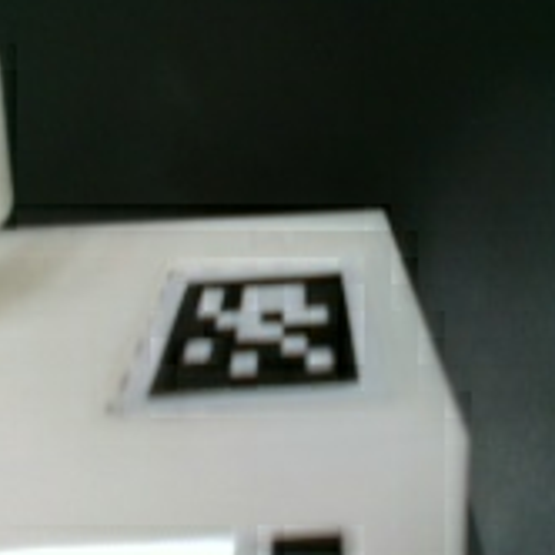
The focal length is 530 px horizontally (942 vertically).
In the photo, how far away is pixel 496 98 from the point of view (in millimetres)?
94

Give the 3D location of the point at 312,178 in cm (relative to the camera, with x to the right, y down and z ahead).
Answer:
(0.6, -1.0, 9.6)

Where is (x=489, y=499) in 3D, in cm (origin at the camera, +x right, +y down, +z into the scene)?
(4.5, 2.6, 11.0)

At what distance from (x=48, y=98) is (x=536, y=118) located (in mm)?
87

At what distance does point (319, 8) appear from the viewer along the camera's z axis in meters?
0.09

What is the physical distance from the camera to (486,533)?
111mm

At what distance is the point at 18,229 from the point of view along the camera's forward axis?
97mm

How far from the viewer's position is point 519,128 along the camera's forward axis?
0.10 m

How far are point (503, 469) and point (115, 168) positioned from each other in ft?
0.28

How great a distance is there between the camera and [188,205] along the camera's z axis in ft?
0.32

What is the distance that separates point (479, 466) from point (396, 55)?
0.170 feet

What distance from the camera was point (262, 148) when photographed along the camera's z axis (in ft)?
0.31

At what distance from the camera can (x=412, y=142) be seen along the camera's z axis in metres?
0.10

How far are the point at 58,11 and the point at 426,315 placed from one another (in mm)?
72

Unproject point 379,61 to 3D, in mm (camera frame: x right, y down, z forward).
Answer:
(18, -22, 92)

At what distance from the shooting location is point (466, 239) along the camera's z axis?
3.89 inches

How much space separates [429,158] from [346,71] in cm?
1.8

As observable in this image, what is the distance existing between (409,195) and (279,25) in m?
0.03
